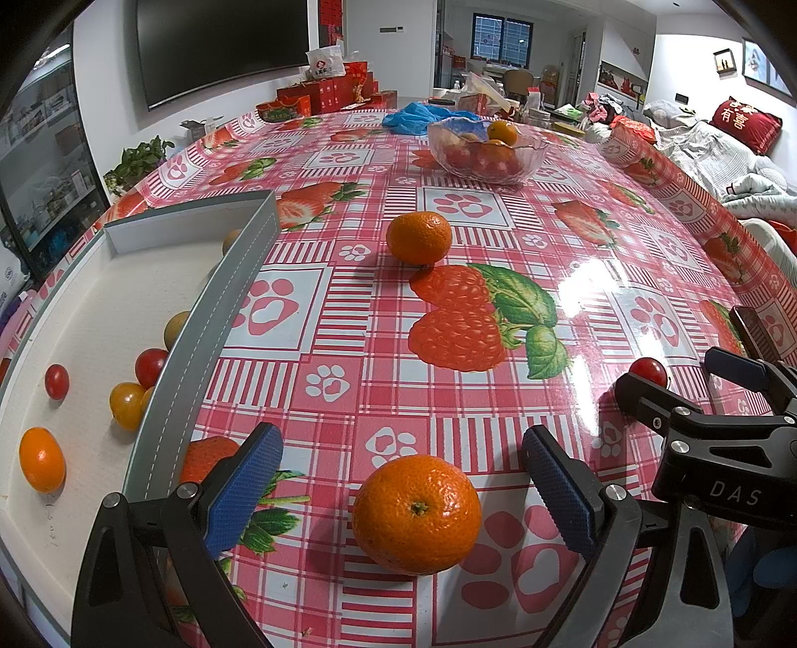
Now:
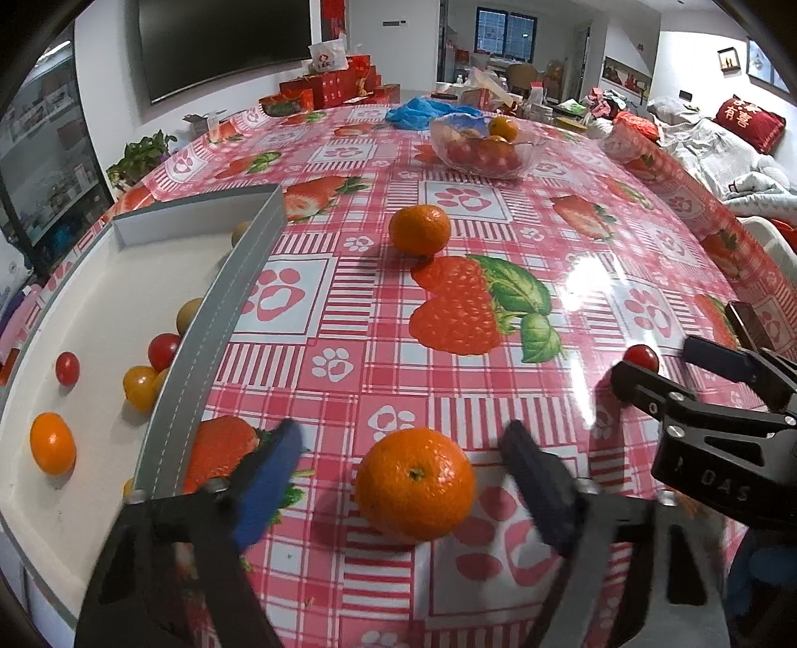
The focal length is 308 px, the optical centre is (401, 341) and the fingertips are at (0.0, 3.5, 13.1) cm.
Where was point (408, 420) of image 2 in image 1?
[409, 443]
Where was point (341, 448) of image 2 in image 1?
[338, 473]
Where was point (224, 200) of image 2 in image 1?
[217, 206]
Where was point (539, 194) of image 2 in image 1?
[540, 200]
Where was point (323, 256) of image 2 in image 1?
[318, 266]
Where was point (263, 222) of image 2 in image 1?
[256, 230]
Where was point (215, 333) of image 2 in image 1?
[204, 348]
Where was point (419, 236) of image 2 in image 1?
[419, 244]
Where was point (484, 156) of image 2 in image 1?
[484, 160]
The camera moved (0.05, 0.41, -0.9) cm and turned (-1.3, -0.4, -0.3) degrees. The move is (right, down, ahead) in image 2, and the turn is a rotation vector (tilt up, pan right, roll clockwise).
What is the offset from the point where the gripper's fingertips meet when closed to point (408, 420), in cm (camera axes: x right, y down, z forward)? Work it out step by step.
Match in image 1: (409, 443)
Lens distortion: too large to triangulate
Depth ≈ 12.6 cm
Right of the camera = (x − centre x) × depth ÷ focal length = (408 − 401) × 12.6 ÷ 308 = 0.3 cm
Down from the camera = (y − centre y) × depth ÷ focal length = (420 − 341) × 12.6 ÷ 308 = 3.2 cm
Offset = (right, down, depth) − fingertips = (0.3, 3.2, 12.6) − (0.0, 3.5, 13.1) = (0.3, -0.3, -0.5) cm
Between the fingers? yes
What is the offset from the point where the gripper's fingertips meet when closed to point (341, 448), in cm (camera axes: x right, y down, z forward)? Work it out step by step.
Match in image 1: (338, 473)
Lens distortion: too large to triangulate
Depth ≈ 11.9 cm
Right of the camera ≈ -2.4 cm
Down from the camera ≈ 4.4 cm
Offset = (right, down, depth) − fingertips = (-2.4, 4.4, 11.9) − (0.0, 3.5, 13.1) = (-2.4, 0.9, -1.2) cm
Between the fingers? maybe
